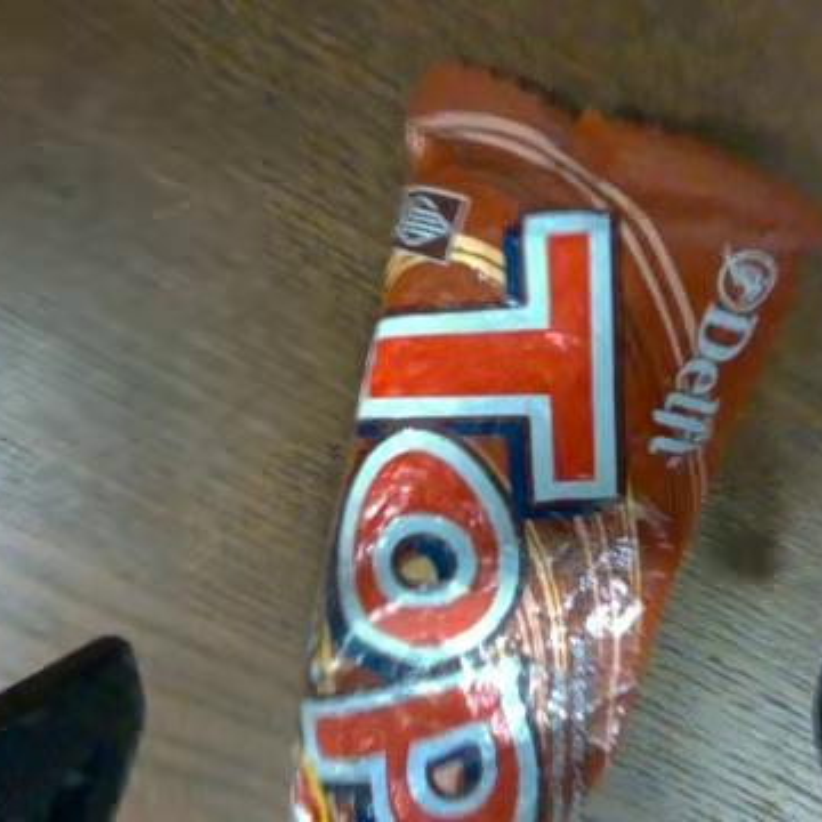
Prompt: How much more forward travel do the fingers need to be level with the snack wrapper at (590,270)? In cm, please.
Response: 1.8cm.

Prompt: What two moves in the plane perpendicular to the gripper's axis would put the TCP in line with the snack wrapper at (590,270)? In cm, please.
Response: 1.4cm to the right, 4.9cm up.

